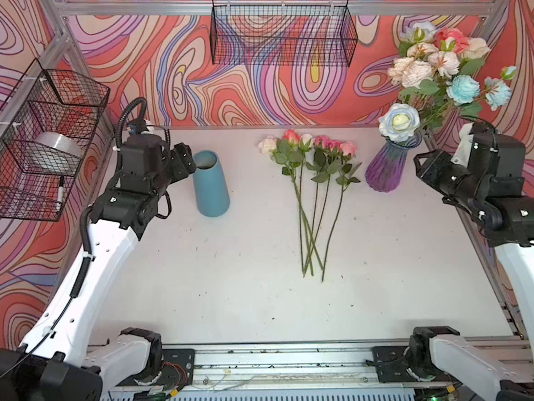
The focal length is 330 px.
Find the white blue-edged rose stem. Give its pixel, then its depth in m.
(401, 121), 0.722 m
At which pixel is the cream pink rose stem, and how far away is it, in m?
(477, 48), 0.827 m
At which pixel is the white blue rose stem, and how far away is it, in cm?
(422, 32), 82.5 cm
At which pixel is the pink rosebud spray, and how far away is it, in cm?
(451, 39), 77.3 cm
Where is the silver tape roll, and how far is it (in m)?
(54, 150), 0.704 m
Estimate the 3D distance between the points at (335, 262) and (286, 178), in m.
0.314
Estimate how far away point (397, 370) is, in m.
0.745
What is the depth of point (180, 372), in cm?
73.3
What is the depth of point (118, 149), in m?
0.541
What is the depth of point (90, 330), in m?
0.433
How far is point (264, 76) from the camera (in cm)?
112.2
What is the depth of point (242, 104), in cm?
120.3
